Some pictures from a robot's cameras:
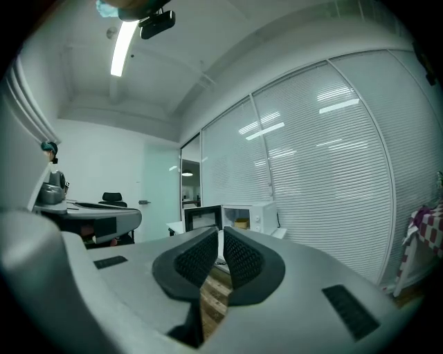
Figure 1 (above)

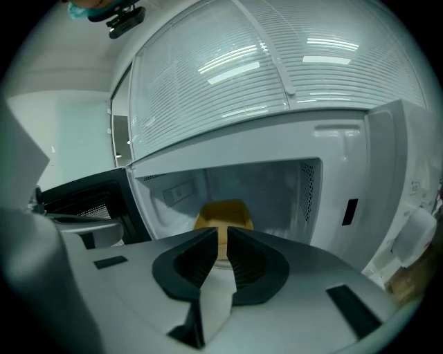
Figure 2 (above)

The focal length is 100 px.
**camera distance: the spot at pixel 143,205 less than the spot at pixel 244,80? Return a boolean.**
True

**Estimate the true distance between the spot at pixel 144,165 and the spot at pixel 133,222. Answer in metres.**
Going straight from the spot at pixel 144,165 to the spot at pixel 133,222 covers 0.14 metres.

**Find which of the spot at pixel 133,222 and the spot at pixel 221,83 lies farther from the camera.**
Of the spot at pixel 133,222 and the spot at pixel 221,83, the one farther from the camera is the spot at pixel 221,83.

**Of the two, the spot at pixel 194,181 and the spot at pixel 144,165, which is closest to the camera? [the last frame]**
Of the spot at pixel 194,181 and the spot at pixel 144,165, the lower depth value goes to the spot at pixel 144,165.

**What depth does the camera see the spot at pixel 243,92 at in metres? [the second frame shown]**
The spot at pixel 243,92 sits 0.33 metres from the camera.

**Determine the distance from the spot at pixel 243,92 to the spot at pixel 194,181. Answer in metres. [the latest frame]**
The segment joining the spot at pixel 243,92 and the spot at pixel 194,181 has a length of 0.40 metres.

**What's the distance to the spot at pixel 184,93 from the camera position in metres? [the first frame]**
The camera sees the spot at pixel 184,93 at a depth of 2.16 metres.

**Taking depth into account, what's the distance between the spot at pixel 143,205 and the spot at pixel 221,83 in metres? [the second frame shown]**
The straight-line distance between the spot at pixel 143,205 and the spot at pixel 221,83 is 0.52 metres.

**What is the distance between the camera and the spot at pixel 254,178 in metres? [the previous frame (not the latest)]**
Looking through the camera, the spot at pixel 254,178 is about 1.09 metres away.

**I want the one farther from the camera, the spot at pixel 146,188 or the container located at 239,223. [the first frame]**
Between the container located at 239,223 and the spot at pixel 146,188, the one that lies farther from the camera is the spot at pixel 146,188.

